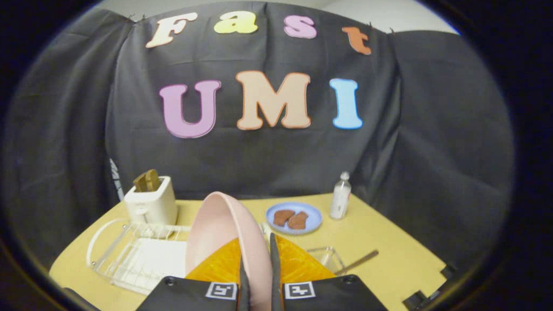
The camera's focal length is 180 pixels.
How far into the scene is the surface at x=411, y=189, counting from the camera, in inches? 29.4 inches
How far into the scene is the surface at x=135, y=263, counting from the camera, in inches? 9.4 inches
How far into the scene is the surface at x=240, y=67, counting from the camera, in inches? 27.7 inches
